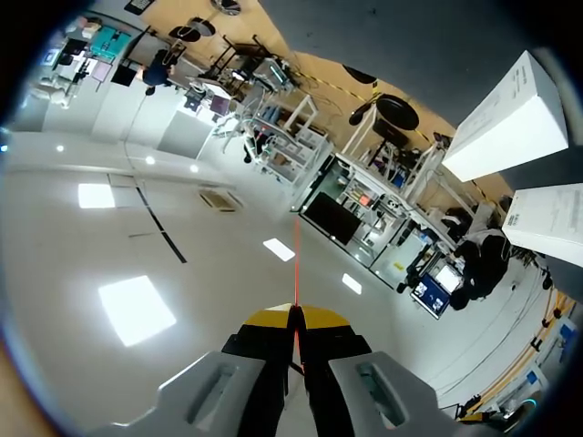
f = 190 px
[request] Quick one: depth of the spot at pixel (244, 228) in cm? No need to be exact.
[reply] 378
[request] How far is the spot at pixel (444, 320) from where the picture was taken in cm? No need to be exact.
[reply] 231
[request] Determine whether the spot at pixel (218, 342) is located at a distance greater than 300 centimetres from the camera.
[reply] no
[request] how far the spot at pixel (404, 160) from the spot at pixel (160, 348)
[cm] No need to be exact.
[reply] 344
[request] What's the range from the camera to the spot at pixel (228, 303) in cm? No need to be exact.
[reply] 194
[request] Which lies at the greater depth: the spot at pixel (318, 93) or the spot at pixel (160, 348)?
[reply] spot at pixel (318, 93)
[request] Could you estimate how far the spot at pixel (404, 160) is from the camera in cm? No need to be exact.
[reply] 227
